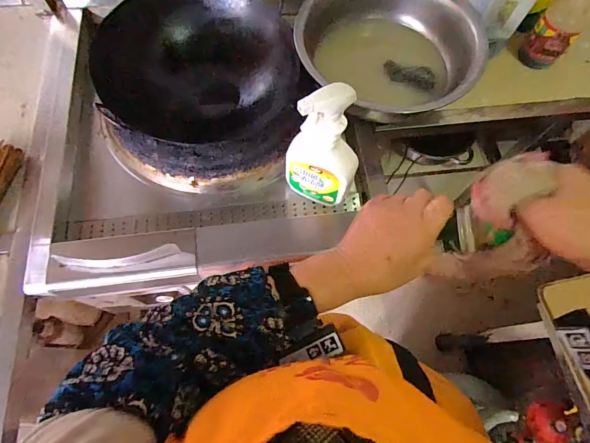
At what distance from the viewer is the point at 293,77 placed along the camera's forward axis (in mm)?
693

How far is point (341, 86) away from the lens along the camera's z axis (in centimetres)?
49.3

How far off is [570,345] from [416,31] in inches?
27.69

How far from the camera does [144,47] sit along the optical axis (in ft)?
2.242

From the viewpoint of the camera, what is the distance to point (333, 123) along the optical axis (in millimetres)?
519

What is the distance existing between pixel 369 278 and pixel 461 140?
37.32 inches

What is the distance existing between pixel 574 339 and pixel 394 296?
3.407 feet

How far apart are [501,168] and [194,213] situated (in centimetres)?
54.4

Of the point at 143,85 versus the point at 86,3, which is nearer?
the point at 143,85

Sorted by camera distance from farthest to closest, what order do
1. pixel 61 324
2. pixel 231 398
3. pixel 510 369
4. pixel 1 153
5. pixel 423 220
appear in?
pixel 510 369, pixel 61 324, pixel 1 153, pixel 423 220, pixel 231 398

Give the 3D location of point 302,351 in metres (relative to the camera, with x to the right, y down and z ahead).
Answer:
(0.007, 0.127, 0.355)

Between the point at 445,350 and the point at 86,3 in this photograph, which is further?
the point at 445,350

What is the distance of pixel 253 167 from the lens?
0.708m

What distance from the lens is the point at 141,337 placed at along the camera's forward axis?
11.66 inches

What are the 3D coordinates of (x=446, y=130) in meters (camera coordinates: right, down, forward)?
(0.477, -0.286, 1.119)

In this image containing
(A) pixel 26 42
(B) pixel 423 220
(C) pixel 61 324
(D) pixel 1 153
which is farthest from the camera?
(C) pixel 61 324

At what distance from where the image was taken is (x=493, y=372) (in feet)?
3.878

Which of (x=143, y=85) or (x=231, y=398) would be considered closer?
(x=231, y=398)

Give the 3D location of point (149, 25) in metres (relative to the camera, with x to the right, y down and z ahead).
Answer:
(-0.274, -0.371, 0.682)

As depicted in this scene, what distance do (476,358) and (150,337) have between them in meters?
1.229

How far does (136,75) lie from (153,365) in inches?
23.35

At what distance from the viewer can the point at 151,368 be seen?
27.8 cm

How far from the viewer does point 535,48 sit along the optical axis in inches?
29.96
